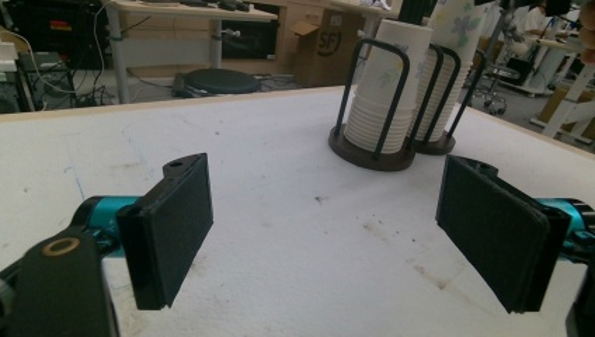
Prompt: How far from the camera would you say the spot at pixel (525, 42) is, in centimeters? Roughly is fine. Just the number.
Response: 348

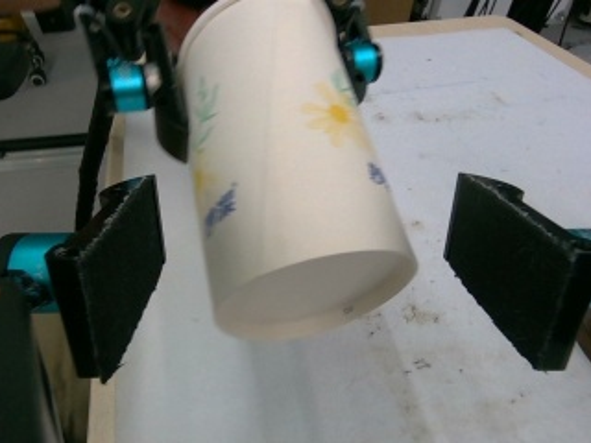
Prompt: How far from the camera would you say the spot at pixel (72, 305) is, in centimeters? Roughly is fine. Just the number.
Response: 6

